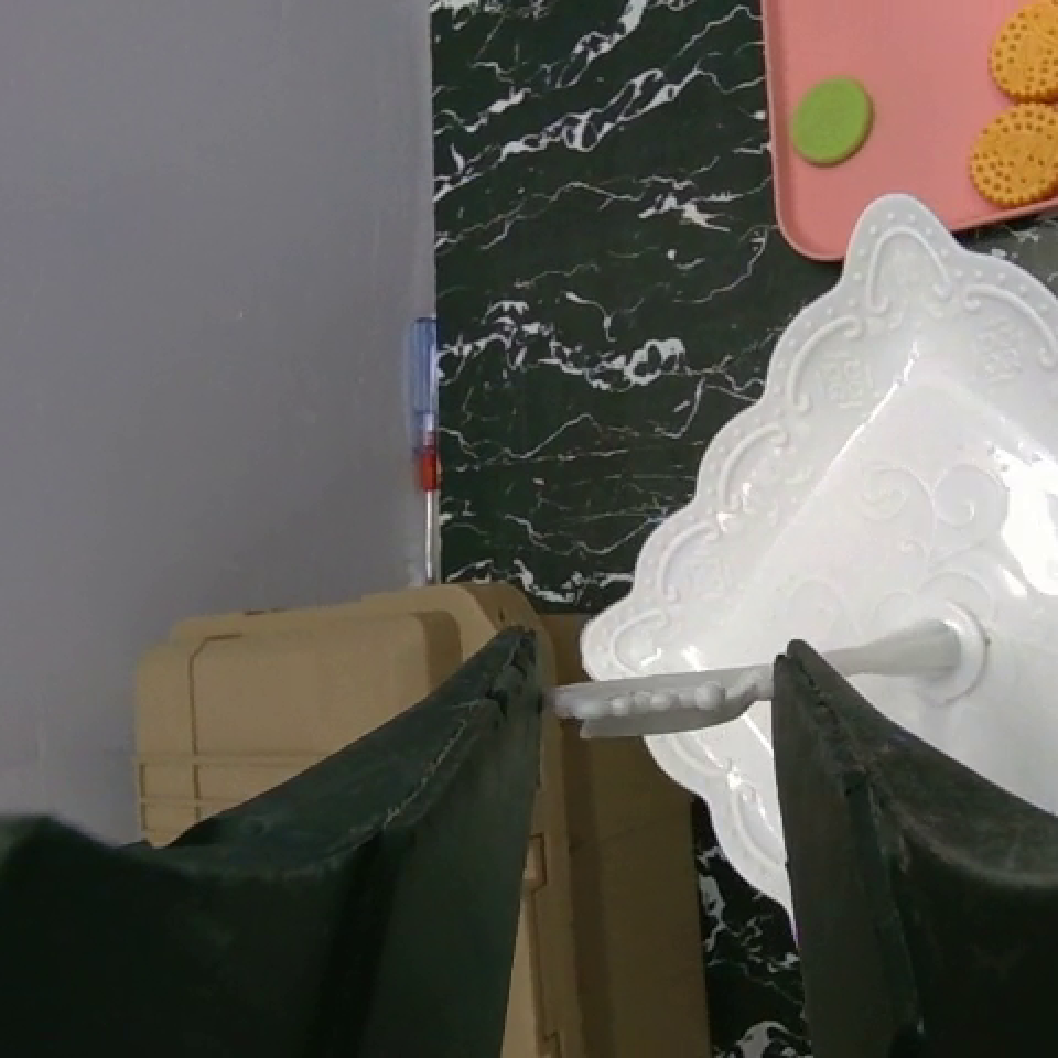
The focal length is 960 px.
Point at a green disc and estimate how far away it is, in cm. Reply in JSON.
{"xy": [834, 115], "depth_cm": 49.7}
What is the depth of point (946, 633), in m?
0.20
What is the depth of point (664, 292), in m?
0.56
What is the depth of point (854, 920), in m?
0.09
